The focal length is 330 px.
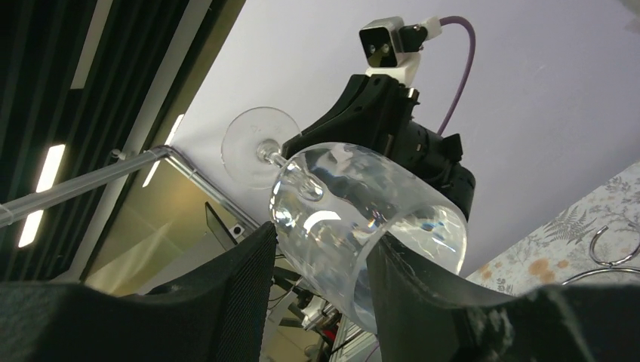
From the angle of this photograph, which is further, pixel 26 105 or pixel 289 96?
pixel 26 105

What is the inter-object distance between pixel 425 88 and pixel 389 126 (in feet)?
1.77

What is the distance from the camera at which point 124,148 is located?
299.8 centimetres

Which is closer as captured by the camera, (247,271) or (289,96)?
(247,271)

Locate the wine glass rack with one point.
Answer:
[615,249]

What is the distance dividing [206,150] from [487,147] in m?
0.81

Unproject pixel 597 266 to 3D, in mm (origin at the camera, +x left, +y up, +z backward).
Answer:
(-496, -148, -584)

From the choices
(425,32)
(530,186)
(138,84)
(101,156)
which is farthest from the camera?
(101,156)

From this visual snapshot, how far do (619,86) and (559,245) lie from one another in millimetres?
356

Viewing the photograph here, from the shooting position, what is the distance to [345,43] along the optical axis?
799mm

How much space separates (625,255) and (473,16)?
0.54 metres

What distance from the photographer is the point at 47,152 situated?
225.6cm

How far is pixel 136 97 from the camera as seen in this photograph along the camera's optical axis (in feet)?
8.67

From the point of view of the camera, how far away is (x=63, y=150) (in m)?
2.38

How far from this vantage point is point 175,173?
3.12 meters

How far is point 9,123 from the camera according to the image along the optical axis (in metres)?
1.88

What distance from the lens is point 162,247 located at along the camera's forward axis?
348.8cm

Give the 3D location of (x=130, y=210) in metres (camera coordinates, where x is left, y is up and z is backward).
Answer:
(2.032, -0.267, -3.426)
